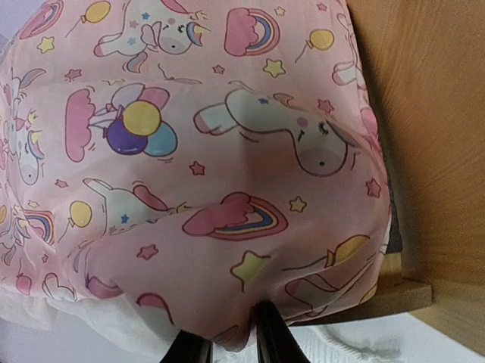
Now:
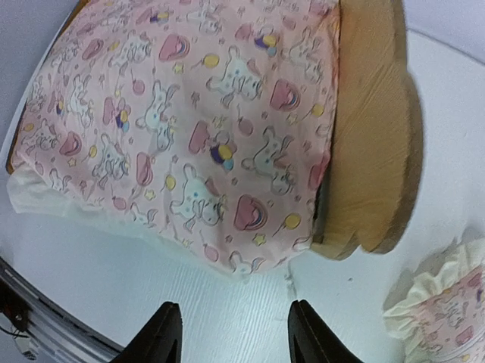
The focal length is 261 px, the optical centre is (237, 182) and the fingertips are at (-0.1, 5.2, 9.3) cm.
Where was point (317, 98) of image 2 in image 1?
[313, 21]
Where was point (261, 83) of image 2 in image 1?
[193, 24]
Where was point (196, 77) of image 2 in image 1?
[76, 44]
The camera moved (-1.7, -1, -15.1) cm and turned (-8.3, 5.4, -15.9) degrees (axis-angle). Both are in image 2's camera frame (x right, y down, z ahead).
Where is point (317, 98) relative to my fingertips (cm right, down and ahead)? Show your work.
Match in image 1: (313, 21)
Lens distortion: too large to triangulate
Estimated depth ≈ 26.6 cm
Right of the camera ≈ 8.7 cm
Down from the camera ≈ -9.1 cm
From the fingertips = (right, down, depth) − fingertips = (8.7, -9.1, 26.6) − (-0.1, 5.2, 9.3) = (8.8, -14.3, 17.3) cm
Is that point where the fingertips would close? no
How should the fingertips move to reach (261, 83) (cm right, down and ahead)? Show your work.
Match in image 1: (193, 24)
Lens distortion: too large to triangulate
Estimated depth ≈ 24.8 cm
Right of the camera ≈ 2.4 cm
Down from the camera ≈ -9.9 cm
From the fingertips = (right, down, depth) − fingertips = (2.4, -9.9, 24.8) − (-0.1, 5.2, 9.3) = (2.5, -15.1, 15.5) cm
Is that point where the fingertips would close? no
